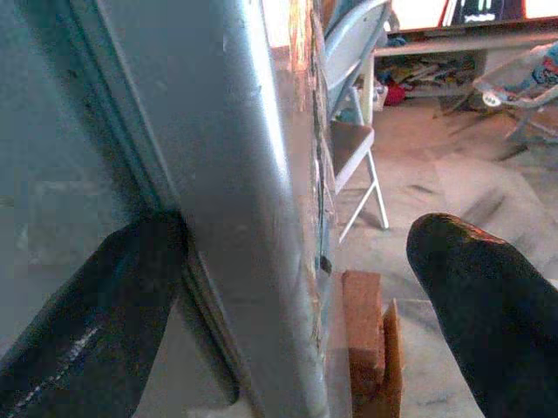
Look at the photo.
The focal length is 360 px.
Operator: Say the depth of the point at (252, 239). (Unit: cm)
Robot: ~9 cm.
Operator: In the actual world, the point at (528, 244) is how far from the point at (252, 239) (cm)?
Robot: ~118 cm.
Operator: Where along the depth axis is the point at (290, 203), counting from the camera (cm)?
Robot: ~9 cm.
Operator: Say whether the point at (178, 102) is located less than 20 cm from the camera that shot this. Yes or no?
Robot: Yes.
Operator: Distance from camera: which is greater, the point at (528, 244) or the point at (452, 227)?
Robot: The point at (528, 244).
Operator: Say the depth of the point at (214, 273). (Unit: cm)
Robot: ~10 cm.
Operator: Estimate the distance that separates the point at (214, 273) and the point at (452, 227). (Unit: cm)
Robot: ~6 cm.
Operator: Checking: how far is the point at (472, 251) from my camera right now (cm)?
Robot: ~8 cm.
